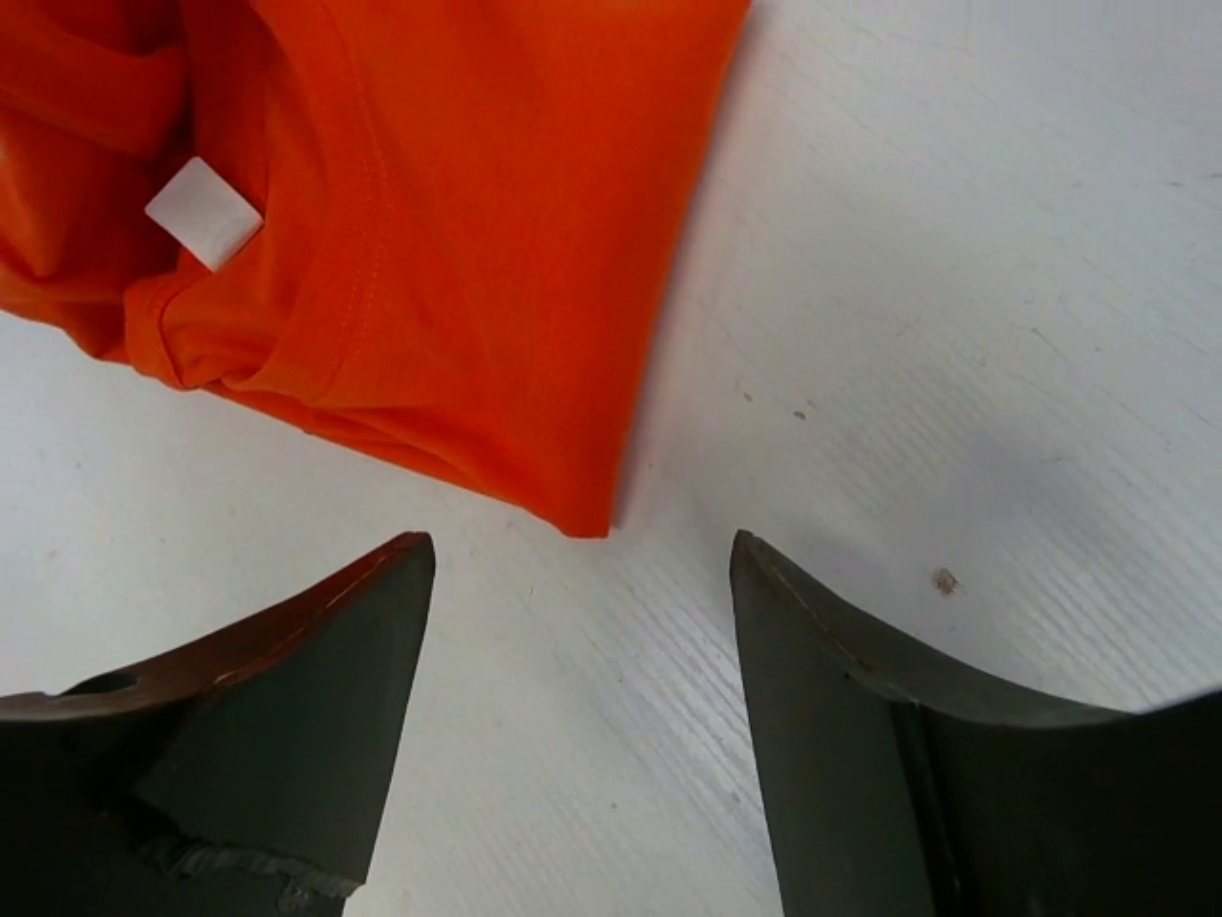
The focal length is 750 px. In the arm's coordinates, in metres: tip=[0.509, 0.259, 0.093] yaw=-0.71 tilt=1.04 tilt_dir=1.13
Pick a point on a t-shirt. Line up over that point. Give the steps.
T-shirt: pixel (468, 172)
Where the gripper would land: (691, 549)
Gap right in the image ≈ -0.047 m
Gap up in the image ≈ 0.101 m
Image right, in the arm's axes = (cos(yaw), sin(yaw)) = (cos(-0.71), sin(-0.71)) = (0.758, -0.652)
Image up, in the arm's axes = (-sin(yaw), cos(yaw)) = (0.652, 0.758)
Move = gap right × image right + gap up × image up = -0.047 × (0.758, -0.652) + 0.101 × (0.652, 0.758) = (0.030, 0.107) m
New position = tip + move = (0.509, 0.259) + (0.030, 0.107) = (0.539, 0.366) m
Distance to move = √(0.030² + 0.107²) = 0.111 m
Lined up already (within 0.02 m)? 0.111 ≥ 0.02, so no
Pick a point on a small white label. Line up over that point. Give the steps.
Small white label: pixel (197, 209)
Where the gripper would land: (691, 549)
Gap right in the image ≈ -0.159 m
Gap up in the image ≈ 0.113 m
Image right, in the arm's axes = (cos(yaw), sin(yaw)) = (cos(-0.71), sin(-0.71)) = (0.758, -0.652)
Image up, in the arm's axes = (-sin(yaw), cos(yaw)) = (0.652, 0.758)
Move = gap right × image right + gap up × image up = -0.159 × (0.758, -0.652) + 0.113 × (0.652, 0.758) = (-0.047, 0.189) m
New position = tip + move = (0.509, 0.259) + (-0.047, 0.189) = (0.462, 0.448) m
Distance to move = √((-0.047)² + 0.189²) = 0.195 m
Lined up already (within 0.02 m)? 0.195 ≥ 0.02, so no
